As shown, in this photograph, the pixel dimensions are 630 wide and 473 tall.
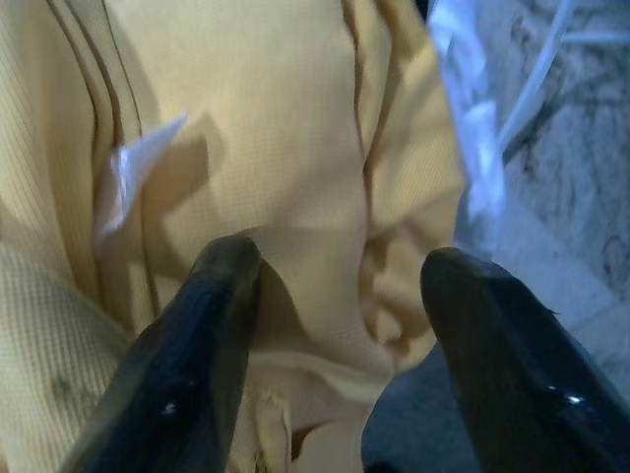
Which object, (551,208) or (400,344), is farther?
(551,208)

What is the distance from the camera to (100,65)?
0.10 m

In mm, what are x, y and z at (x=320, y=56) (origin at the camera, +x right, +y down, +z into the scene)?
(0, -46, 101)

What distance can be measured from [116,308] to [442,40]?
0.14 m

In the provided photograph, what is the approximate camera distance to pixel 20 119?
80 millimetres

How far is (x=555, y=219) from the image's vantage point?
74.0cm

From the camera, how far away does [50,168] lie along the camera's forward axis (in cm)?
8.5

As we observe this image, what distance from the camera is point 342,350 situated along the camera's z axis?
0.12 m

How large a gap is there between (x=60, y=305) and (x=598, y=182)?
895 mm

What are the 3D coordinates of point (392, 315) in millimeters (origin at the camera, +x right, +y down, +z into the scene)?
(23, 24, 122)

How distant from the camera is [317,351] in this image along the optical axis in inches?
4.50

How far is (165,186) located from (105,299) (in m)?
0.03

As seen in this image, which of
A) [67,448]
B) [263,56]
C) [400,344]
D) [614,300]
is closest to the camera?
[67,448]

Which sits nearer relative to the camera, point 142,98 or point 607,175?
point 142,98

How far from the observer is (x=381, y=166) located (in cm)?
11.9

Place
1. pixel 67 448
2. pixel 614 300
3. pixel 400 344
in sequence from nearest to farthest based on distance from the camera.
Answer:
pixel 67 448 → pixel 400 344 → pixel 614 300

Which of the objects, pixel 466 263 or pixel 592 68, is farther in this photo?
pixel 592 68

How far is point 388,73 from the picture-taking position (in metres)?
0.12

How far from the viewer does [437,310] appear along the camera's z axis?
0.317 feet

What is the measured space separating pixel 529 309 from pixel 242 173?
0.232ft

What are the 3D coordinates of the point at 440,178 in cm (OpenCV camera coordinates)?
(4.0, -1.9, 13.2)

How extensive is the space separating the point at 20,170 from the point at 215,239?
4.2 cm

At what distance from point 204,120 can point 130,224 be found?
32 millimetres
